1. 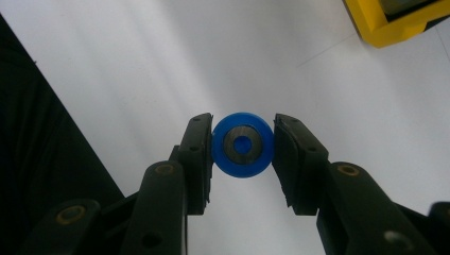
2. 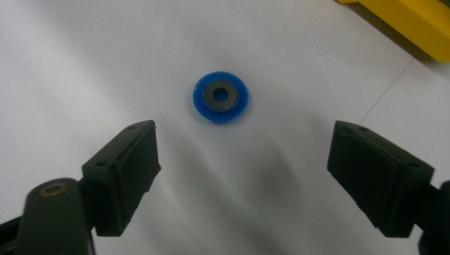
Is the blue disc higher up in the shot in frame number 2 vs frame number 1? yes
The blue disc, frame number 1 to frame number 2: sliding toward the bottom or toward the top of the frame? toward the top
